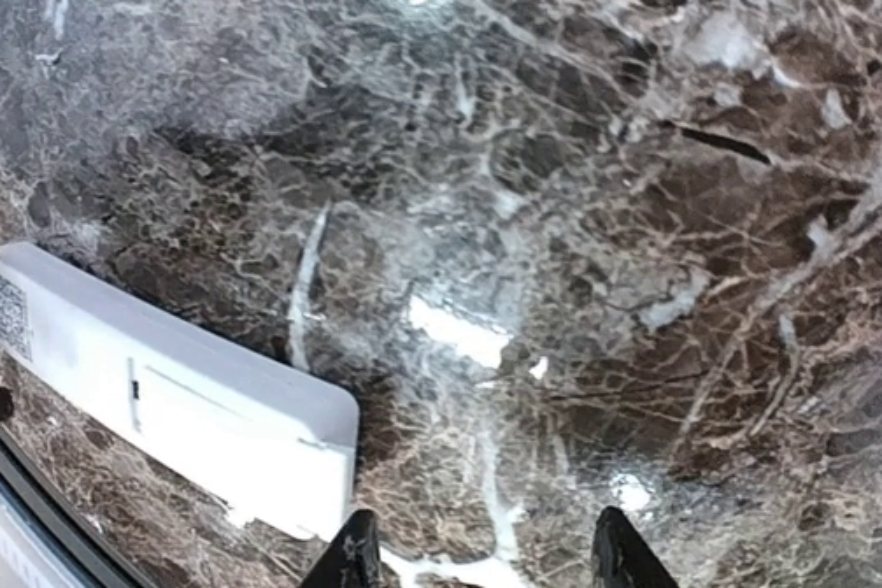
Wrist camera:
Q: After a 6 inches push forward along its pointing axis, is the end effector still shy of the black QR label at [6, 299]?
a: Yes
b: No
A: b
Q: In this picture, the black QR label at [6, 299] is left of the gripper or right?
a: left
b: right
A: a
